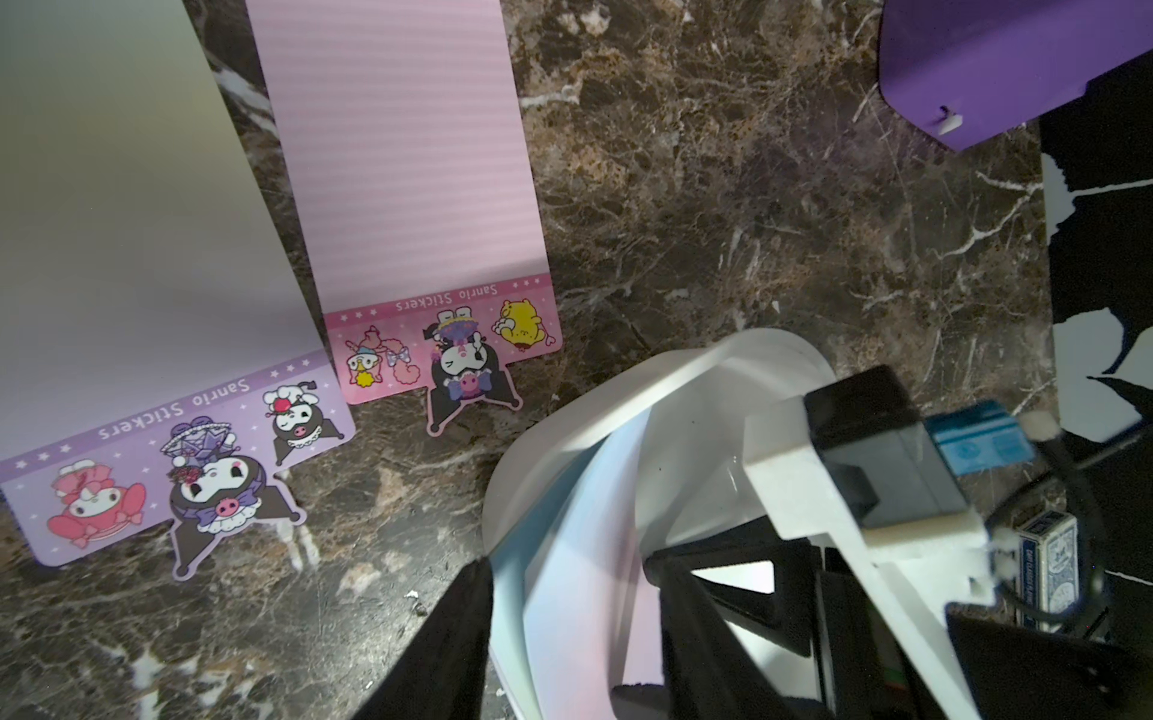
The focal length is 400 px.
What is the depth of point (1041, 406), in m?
0.381
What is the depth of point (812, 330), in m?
0.259
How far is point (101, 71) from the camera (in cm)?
12.8
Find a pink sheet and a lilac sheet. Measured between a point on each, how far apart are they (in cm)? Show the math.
Pink sheet: at (406, 187), depth ≈ 16.4 cm
Lilac sheet: at (155, 311), depth ≈ 13.5 cm
Difference in the image plane ≈ 8.8 cm
Depth difference = 16.4 - 13.5 = 2.9 cm
Total distance = √(difference in the image plane² + depth difference²) = √(8.8² + 2.9²) = 9.3 cm
